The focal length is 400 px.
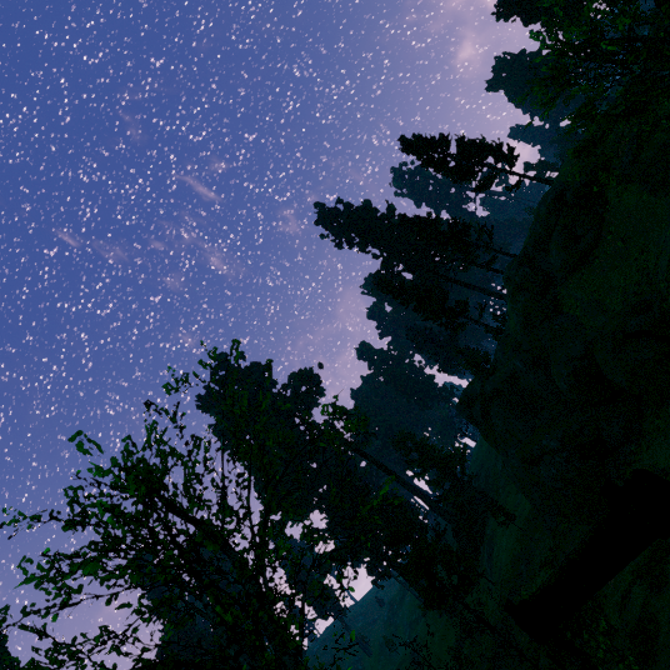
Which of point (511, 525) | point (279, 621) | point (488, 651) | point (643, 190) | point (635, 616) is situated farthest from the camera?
point (511, 525)

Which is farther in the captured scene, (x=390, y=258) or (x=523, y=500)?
(x=390, y=258)

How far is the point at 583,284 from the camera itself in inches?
1236

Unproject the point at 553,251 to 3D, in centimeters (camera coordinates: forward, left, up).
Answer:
(3160, -1654, 645)

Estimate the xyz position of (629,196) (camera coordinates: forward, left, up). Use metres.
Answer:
(27.19, -19.10, 9.11)

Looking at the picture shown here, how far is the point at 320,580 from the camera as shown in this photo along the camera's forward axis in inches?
2799

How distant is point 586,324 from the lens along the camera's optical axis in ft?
104

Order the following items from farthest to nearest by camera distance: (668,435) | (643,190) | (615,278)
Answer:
1. (615,278)
2. (643,190)
3. (668,435)

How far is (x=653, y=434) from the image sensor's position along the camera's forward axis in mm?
21442

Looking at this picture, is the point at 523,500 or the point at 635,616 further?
the point at 523,500

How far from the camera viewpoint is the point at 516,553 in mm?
38084

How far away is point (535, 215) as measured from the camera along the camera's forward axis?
113 ft

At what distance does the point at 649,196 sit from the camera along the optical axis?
85.4ft

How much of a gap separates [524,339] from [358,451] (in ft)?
143

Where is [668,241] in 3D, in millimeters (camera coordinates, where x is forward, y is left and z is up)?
(24085, -18945, 5407)

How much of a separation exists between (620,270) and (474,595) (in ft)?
160

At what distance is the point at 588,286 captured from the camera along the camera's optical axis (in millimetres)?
31000

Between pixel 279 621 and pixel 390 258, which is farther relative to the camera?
pixel 390 258

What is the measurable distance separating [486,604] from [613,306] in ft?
135

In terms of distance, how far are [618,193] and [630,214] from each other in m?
1.79

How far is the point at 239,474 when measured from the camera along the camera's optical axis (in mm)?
15024

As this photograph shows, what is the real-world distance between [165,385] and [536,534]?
35517mm

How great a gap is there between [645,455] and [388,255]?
52.8 meters
